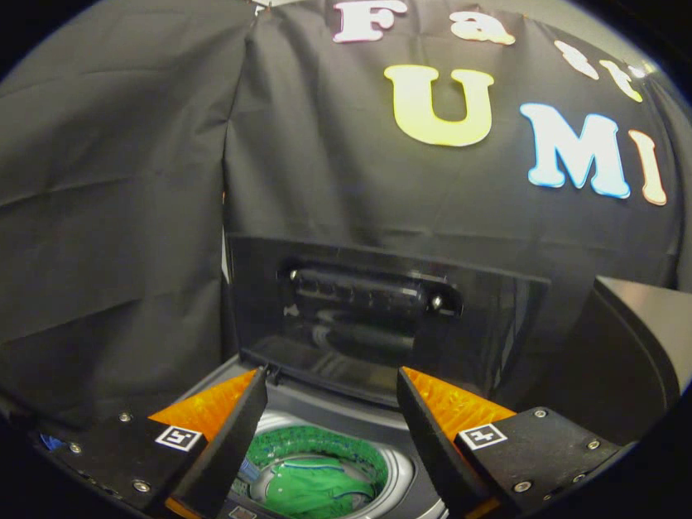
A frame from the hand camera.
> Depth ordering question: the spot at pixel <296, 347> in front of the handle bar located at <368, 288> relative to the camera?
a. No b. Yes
a
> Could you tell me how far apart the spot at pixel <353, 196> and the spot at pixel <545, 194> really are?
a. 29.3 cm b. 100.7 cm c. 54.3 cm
c
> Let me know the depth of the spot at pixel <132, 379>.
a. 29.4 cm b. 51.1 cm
b
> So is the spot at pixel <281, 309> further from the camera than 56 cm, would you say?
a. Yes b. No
b
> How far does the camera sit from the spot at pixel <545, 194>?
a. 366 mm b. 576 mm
b
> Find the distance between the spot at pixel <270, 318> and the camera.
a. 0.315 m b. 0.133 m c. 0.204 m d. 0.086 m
a
